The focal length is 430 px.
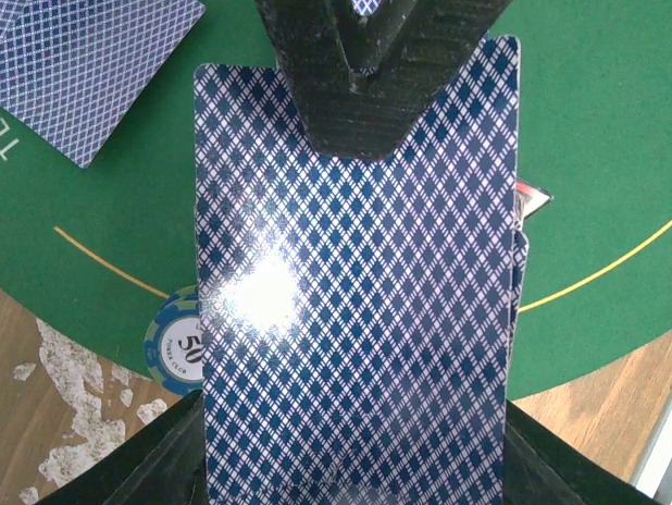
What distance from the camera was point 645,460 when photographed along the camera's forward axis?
0.600 ft

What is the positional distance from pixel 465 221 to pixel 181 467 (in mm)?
62

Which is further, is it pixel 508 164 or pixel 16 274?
pixel 16 274

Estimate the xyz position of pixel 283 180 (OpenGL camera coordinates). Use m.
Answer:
(-0.009, 0.013, -0.077)

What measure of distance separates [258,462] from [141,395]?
12.8 cm

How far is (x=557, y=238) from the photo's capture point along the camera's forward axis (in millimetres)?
181

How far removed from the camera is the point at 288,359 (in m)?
0.080

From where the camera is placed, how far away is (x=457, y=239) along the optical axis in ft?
0.241

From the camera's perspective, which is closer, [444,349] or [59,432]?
[444,349]

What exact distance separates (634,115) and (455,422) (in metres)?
0.172

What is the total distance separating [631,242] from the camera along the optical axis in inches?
7.09

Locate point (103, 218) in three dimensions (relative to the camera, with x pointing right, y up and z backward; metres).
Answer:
(-0.100, 0.015, -0.184)

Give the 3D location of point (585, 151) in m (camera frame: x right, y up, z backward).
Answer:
(0.106, 0.043, -0.180)

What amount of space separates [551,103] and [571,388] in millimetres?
123

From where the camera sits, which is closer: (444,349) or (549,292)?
(444,349)

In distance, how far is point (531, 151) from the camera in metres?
0.180

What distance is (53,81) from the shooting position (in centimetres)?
18.0

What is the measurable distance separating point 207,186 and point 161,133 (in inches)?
4.88

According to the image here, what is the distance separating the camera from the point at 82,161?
0.176 m

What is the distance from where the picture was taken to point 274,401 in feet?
0.264

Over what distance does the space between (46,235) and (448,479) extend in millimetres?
189
